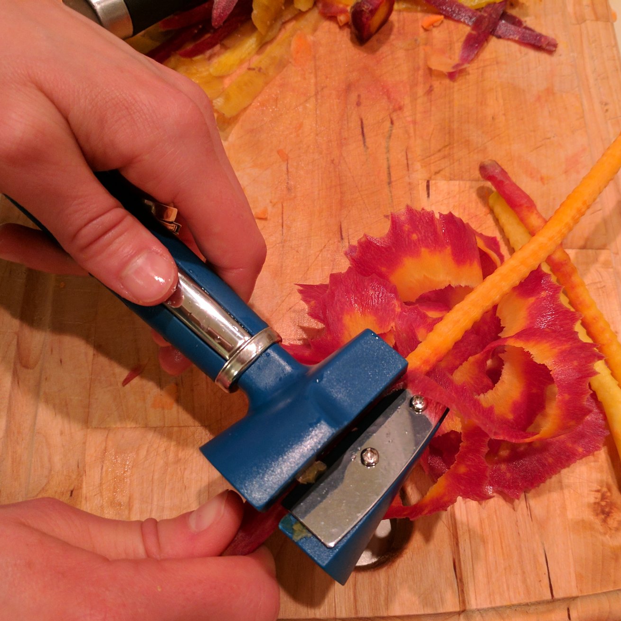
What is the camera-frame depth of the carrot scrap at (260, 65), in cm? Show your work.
Opposite edges: (318, 12), (220, 114)
Physical span across the line of sight: about 5.9 cm
Apparent span = sqrt((318 - 220)^2 + (114 - 12)^2) = 141 px
Focal length: about 770 px
Distance from the camera = focal length * physical span / apparent span = 770 * 5.9 / 141 = 32.2 cm
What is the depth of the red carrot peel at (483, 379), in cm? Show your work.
Opposite edges: (363, 237), (517, 498)
Physical span across the line of sight: about 10.2 cm
Apparent span = sqrt((517 - 363)^2 + (498 - 237)^2) = 303 px
Distance from the camera = focal length * physical span / apparent span = 770 * 10.2 / 303 = 25.9 cm
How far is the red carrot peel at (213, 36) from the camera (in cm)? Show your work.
Opposite edges: (184, 57), (251, 0)
Physical span across the line of sight: about 3.8 cm
Apparent span = sqrt((251 - 184)^2 + (57 - 0)^2) = 88 px
Distance from the camera = focal length * physical span / apparent span = 770 * 3.8 / 88 = 33.2 cm
